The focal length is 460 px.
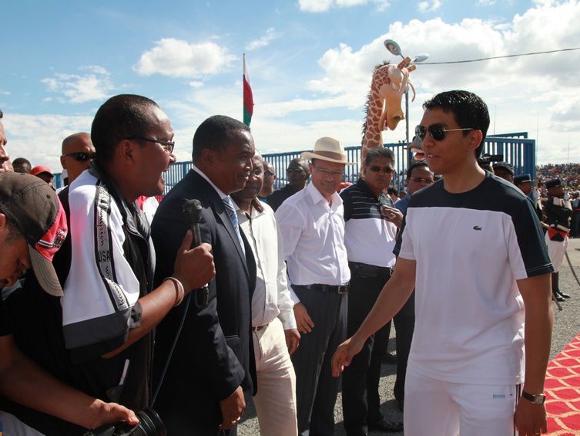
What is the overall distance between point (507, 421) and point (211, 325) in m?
1.35

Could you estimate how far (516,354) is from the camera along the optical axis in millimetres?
2113

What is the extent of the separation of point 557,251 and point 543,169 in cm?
4310

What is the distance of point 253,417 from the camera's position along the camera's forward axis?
419 cm

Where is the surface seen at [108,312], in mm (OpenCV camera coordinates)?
(-561, 291, 1432)

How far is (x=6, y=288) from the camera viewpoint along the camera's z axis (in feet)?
5.34

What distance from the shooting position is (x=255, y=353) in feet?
8.73

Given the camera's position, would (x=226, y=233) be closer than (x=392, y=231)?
Yes

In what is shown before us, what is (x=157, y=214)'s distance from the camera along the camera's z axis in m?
2.10

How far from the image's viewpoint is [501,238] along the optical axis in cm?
210

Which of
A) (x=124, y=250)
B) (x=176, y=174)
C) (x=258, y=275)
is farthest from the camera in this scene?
(x=176, y=174)

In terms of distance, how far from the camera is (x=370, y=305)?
159 inches

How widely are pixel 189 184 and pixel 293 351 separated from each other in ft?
5.10

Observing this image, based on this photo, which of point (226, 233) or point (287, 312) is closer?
point (226, 233)

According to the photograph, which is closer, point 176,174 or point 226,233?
point 226,233

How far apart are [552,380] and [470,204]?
12.5 ft

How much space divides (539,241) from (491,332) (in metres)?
0.46

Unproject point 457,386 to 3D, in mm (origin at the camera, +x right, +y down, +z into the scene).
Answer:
(772, 776, 2151)

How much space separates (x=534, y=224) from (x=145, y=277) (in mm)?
1664

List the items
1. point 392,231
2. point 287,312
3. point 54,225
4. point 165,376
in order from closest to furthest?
point 54,225, point 165,376, point 287,312, point 392,231

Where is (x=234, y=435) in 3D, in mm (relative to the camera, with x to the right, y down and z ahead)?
(-272, 1064, 2271)

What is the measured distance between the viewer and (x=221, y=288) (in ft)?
6.90

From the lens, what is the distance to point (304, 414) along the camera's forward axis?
137 inches
